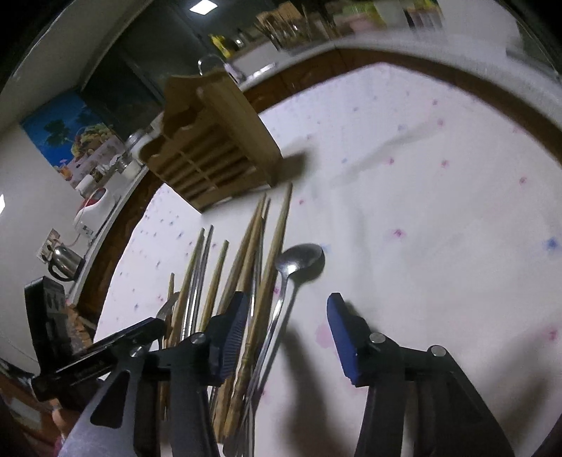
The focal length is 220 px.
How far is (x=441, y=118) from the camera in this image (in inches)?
6.17

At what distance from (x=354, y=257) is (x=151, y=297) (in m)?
0.269

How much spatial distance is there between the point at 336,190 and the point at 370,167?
0.127 feet

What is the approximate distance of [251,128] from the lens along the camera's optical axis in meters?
0.217

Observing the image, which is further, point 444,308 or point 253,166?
point 253,166

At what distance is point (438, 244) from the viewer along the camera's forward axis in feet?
0.358

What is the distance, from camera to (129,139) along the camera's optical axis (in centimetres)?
132.6

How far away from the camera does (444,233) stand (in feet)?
0.360

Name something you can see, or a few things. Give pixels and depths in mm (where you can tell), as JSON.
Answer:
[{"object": "chopsticks", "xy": [246, 253], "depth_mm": 200}, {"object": "spoon", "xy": [299, 260], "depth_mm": 153}, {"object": "kettle", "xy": [65, 262]}]

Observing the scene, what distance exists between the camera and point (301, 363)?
115 mm

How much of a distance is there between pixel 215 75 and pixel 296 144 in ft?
0.466

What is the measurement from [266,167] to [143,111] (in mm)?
2277

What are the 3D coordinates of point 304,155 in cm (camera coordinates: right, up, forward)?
(2.2, 10.1, 24.4)

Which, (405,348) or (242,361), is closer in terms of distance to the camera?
(405,348)

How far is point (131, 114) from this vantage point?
59.82 inches

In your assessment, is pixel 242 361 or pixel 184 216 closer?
pixel 242 361

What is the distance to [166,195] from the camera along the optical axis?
19.90 inches

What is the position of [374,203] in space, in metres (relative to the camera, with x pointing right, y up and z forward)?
(0.067, 0.028, 0.152)
